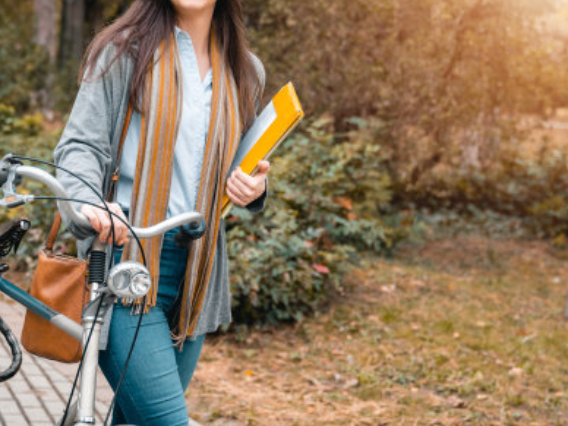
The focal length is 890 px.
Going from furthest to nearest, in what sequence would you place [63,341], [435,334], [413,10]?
[413,10] → [435,334] → [63,341]

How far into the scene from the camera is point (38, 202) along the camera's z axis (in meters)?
7.50

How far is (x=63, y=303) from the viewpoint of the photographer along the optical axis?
220 centimetres

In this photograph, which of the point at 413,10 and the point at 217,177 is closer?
the point at 217,177

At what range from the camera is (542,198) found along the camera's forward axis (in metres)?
12.2

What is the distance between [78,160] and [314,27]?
8.47m

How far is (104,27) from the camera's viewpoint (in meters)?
2.64

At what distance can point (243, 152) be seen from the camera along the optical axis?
2.53 m

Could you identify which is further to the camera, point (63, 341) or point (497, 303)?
point (497, 303)

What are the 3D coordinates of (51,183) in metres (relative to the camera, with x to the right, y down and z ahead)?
(-0.52, -0.07, 1.98)

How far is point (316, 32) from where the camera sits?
10355mm

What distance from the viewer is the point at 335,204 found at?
769 centimetres

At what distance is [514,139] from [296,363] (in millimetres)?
6475

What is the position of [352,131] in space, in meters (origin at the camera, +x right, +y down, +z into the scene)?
(0.77, -0.93, 10.09)

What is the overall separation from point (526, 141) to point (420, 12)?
2.40m

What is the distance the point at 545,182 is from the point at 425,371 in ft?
22.9

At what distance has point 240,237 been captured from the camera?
660 centimetres

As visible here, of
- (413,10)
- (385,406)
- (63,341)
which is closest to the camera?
(63,341)

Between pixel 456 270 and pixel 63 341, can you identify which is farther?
pixel 456 270

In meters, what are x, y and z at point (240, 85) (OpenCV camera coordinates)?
(-0.13, -0.37, 2.60)

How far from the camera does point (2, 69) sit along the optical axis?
12.1 metres

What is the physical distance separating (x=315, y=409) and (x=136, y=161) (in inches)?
123

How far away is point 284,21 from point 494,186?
3.71 meters
